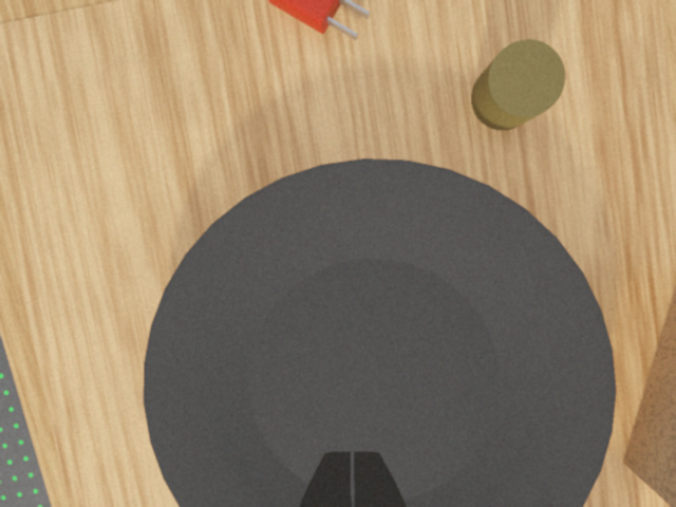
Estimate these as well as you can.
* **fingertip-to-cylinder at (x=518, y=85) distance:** 18.5 cm
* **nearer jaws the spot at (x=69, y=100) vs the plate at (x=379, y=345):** The plate at (x=379, y=345)
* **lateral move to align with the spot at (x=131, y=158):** 12.9 cm left
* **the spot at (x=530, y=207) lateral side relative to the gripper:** Right
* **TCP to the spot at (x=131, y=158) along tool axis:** 13.6 cm
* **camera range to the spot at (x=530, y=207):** 24.8 cm
